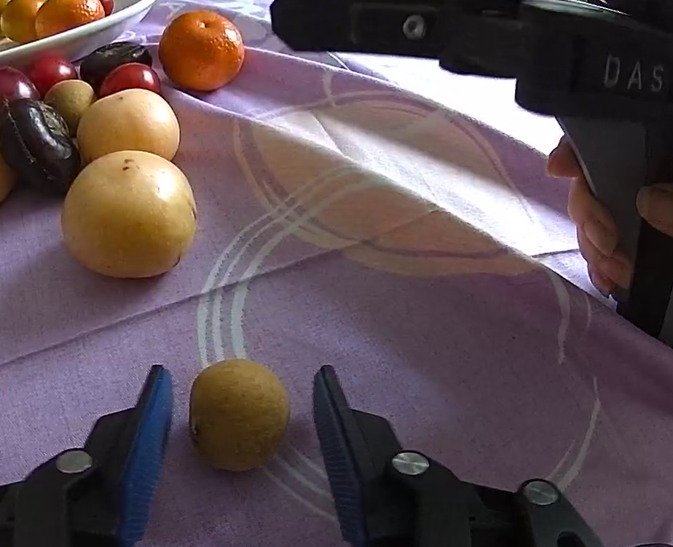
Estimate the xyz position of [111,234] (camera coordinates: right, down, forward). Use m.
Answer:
(-0.067, -0.012, 0.122)

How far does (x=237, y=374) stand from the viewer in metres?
0.108

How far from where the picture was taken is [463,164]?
23.4cm

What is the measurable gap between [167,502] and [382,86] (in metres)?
0.227

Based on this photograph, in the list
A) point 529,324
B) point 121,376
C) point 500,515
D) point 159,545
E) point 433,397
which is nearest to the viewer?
point 500,515

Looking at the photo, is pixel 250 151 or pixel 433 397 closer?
pixel 433 397

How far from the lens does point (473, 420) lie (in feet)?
0.456

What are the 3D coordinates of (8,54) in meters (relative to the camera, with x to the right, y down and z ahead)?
(-0.163, -0.115, 0.164)

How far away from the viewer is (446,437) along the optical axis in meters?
0.134

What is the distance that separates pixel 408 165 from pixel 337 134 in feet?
0.132

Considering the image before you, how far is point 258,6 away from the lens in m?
0.351

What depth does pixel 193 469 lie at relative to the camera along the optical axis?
0.109 metres

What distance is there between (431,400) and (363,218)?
75 mm

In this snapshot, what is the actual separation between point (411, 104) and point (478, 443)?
18.3 centimetres

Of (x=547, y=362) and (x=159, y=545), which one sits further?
(x=547, y=362)

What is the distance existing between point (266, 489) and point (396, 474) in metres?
0.050

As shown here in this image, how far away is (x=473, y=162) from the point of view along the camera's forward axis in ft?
0.771

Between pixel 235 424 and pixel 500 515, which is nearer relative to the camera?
pixel 500 515

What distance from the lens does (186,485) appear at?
106 mm

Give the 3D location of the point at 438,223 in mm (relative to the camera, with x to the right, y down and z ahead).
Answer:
(40, -19, 171)

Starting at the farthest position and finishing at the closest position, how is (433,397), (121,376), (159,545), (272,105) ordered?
(272,105)
(433,397)
(121,376)
(159,545)

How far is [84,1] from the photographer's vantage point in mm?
205

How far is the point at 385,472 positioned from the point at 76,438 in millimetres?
86
